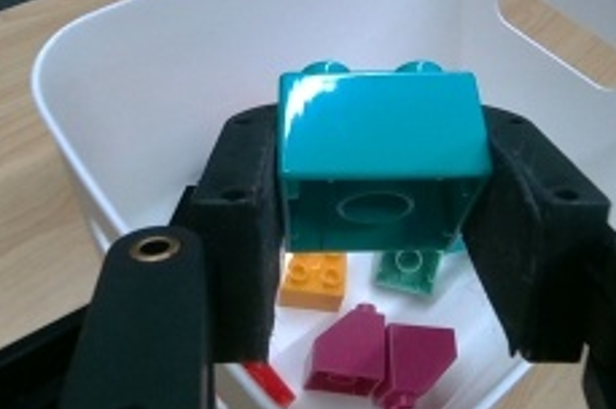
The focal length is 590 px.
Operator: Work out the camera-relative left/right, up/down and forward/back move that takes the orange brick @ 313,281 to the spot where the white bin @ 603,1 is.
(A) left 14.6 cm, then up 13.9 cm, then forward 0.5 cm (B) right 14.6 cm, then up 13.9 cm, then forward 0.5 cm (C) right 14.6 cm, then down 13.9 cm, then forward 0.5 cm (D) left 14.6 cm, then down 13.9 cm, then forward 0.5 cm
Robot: (B)
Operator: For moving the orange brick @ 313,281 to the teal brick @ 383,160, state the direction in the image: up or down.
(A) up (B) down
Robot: (A)
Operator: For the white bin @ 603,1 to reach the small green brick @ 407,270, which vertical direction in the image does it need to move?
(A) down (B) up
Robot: (A)
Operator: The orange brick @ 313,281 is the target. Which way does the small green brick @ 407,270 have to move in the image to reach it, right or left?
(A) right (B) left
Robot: (B)
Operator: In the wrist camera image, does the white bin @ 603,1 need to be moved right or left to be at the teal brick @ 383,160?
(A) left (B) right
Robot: (A)
